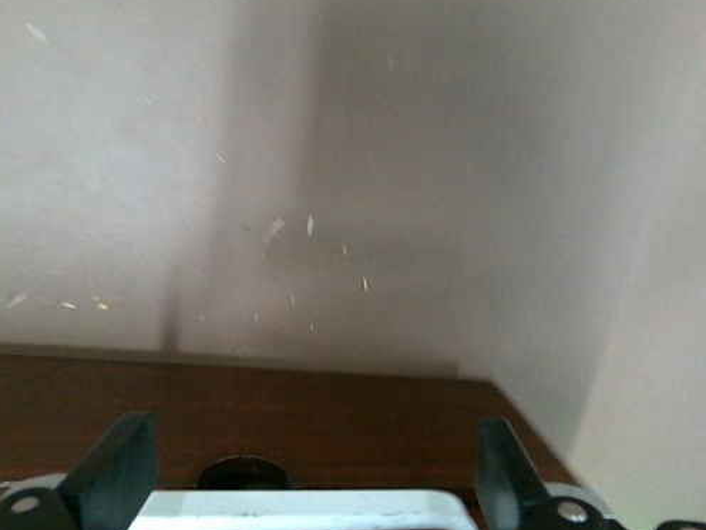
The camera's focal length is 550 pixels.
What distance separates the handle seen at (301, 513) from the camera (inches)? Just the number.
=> 7.3
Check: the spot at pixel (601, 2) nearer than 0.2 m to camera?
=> no
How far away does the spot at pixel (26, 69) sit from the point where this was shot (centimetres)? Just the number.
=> 25.7
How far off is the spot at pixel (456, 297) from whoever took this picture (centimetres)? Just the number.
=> 35.2
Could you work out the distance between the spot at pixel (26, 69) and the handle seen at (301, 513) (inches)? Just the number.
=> 9.4
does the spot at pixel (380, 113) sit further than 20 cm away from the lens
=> yes
